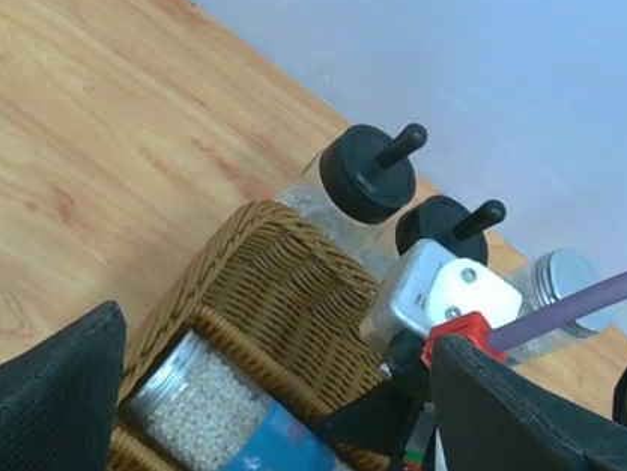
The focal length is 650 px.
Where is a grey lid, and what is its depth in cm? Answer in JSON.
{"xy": [166, 379], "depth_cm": 33.4}
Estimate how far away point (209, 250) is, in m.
0.378
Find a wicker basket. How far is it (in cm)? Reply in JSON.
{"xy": [272, 294], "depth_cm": 45.4}
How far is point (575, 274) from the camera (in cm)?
40.9
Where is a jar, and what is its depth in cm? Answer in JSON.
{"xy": [202, 410], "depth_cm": 33.7}
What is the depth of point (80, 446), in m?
0.108
